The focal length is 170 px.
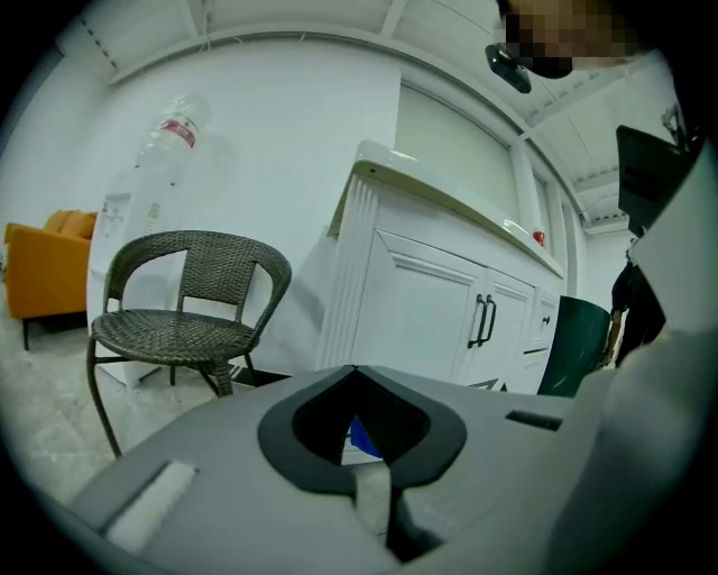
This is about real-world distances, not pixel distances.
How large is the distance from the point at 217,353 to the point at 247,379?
63.8cm

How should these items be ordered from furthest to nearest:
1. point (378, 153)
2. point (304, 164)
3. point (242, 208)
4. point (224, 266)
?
point (304, 164) → point (242, 208) → point (224, 266) → point (378, 153)

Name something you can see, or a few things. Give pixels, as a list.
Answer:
- blue cloth (360, 435)

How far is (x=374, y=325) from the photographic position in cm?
28.2

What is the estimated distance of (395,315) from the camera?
294 millimetres

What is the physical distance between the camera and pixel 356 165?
0.820 ft

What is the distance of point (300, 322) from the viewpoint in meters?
0.731

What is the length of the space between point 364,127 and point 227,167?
31.71 inches

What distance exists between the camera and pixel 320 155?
751mm

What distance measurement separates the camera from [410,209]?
0.967ft

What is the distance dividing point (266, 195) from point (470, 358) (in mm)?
983

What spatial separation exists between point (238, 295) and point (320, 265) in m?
0.362

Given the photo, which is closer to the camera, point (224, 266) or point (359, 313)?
point (359, 313)

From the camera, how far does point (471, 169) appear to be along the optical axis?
3.737 feet

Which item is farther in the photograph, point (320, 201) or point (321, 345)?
point (320, 201)

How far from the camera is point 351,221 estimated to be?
0.268m

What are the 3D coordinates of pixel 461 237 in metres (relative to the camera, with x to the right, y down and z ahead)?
(0.226, -0.101, 0.327)

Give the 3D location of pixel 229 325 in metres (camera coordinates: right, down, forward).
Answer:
(-0.407, 0.132, 0.458)
